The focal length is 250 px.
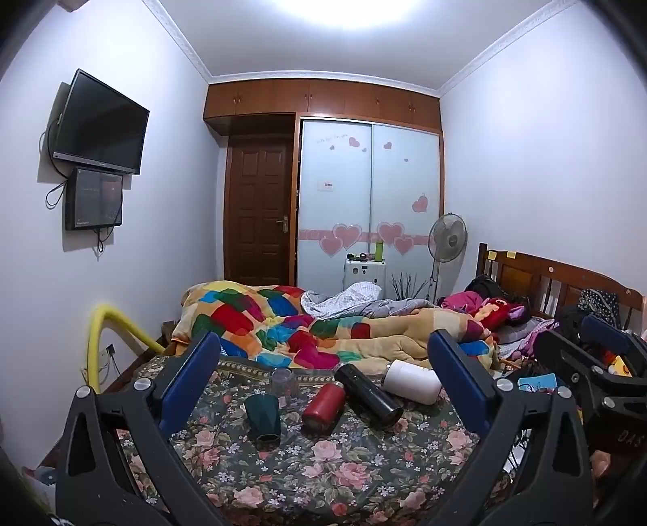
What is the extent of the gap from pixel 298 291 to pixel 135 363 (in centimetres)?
121.1

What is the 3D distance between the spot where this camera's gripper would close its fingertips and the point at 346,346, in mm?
838

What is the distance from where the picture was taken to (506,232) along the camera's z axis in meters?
1.386

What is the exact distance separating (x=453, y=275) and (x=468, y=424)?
2.413m

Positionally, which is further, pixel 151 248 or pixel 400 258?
pixel 400 258

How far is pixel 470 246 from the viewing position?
6.160ft

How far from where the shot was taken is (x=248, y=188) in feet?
9.238

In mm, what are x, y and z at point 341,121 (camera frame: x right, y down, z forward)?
(178, -1368, 2170)

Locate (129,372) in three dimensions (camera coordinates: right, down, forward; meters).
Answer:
(-1.215, 0.693, 1.080)

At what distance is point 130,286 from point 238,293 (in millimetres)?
844

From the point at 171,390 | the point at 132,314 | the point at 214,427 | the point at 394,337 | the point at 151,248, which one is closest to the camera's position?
the point at 171,390

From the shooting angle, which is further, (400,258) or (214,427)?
(400,258)

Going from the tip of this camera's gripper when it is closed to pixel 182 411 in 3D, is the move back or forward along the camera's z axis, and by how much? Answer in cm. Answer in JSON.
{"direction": "back", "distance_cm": 6.1}

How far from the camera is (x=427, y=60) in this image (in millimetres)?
1526

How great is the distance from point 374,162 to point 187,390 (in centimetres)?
246.5

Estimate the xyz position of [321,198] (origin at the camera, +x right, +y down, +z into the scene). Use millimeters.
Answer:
(-23, -593, 2313)

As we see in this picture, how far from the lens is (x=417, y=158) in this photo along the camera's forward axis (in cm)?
226.0

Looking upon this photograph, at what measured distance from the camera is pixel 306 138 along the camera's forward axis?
220.4cm

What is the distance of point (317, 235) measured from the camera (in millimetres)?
2371

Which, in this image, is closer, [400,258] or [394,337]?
[394,337]

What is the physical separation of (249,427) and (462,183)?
7.739 ft

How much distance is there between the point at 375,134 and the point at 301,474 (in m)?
2.557

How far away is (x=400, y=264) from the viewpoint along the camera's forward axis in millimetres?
2420

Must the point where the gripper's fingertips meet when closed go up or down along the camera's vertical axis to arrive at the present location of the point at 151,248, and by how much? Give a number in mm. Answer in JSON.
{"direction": "up", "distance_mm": 124}

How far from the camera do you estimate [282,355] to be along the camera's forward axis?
33.59 inches

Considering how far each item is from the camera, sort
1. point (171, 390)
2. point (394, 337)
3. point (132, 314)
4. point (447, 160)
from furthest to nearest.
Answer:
point (447, 160)
point (132, 314)
point (394, 337)
point (171, 390)

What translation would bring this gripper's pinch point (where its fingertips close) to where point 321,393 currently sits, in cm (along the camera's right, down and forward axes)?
(-0.5, 24.0, 33.4)
